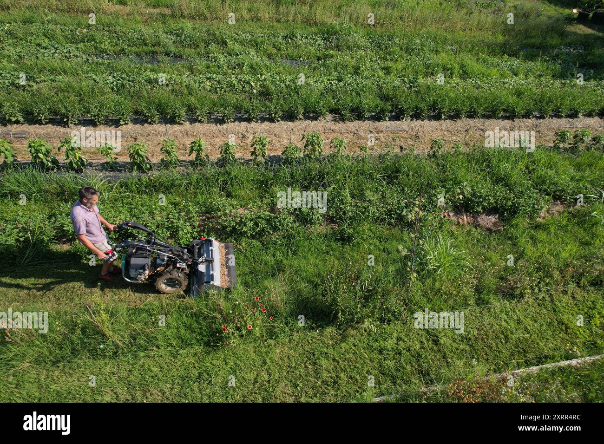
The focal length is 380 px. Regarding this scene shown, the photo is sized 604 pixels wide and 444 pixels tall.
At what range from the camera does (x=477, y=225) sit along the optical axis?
736cm

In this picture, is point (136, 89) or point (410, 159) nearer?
point (410, 159)

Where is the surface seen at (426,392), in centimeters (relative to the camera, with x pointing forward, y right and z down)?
(475, 156, 213)

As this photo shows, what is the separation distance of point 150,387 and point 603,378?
18.8 ft

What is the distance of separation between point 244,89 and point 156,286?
22.5 ft

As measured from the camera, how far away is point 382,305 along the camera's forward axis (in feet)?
18.9

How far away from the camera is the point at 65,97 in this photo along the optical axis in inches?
386

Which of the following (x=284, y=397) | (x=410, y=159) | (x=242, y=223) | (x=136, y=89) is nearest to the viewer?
(x=284, y=397)

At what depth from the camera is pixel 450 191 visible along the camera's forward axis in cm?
755

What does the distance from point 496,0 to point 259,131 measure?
1500cm

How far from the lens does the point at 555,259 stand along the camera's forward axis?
21.5 feet

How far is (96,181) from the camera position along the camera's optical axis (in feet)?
24.0

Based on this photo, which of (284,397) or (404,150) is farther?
(404,150)

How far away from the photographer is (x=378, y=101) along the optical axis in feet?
33.9

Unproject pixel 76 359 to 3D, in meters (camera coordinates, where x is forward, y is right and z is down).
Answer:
(5.00, -2.96, 1.81)

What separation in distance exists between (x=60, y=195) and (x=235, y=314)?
4.52 m

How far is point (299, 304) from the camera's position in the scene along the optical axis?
570 centimetres

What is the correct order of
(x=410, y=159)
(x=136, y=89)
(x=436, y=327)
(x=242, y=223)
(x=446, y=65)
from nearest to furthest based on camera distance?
(x=436, y=327)
(x=242, y=223)
(x=410, y=159)
(x=136, y=89)
(x=446, y=65)

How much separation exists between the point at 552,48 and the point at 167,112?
45.8ft

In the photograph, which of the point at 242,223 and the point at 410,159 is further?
the point at 410,159

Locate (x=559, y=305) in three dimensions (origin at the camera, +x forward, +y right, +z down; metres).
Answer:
(5.99, 4.06, 1.31)

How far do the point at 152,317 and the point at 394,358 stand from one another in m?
3.47

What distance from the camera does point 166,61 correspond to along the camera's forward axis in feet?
38.2
